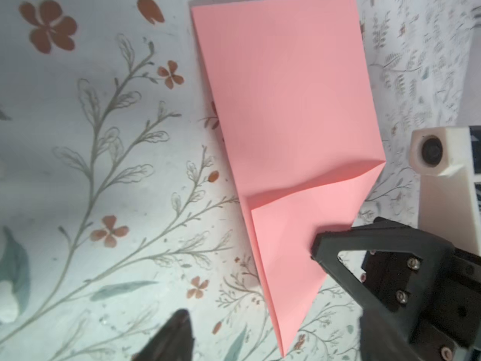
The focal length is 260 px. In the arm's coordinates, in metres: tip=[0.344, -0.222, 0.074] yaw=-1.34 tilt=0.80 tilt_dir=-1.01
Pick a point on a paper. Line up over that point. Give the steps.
Paper: at (280, 49)
Going straight down, the gripper lands at: (183, 250)
Offset right in the image: about 0.054 m
Offset up in the image: about 0.103 m
Image right, in the arm's axes = (cos(yaw), sin(yaw)) = (cos(-1.34), sin(-1.34)) = (0.229, -0.973)
Image up, in the arm's axes = (-sin(yaw), cos(yaw)) = (0.973, 0.229)
Move = offset right * image right + offset up * image up = 0.054 * (0.229, -0.973) + 0.103 * (0.973, 0.229) = (0.113, -0.029) m
Target = tip + move = (0.344, -0.222) + (0.113, -0.029) = (0.457, -0.251) m
Distance to move = sqrt(0.113^2 + (-0.029)^2) = 0.117 m
Already lined up (within 0.02 m)? 0.117 >= 0.02, so no
